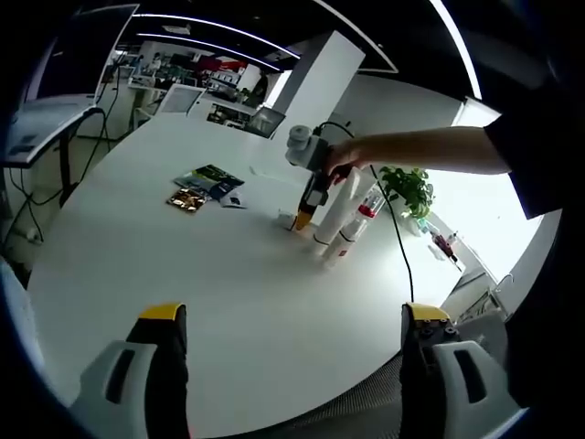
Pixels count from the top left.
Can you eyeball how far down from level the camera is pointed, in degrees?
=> 29 degrees
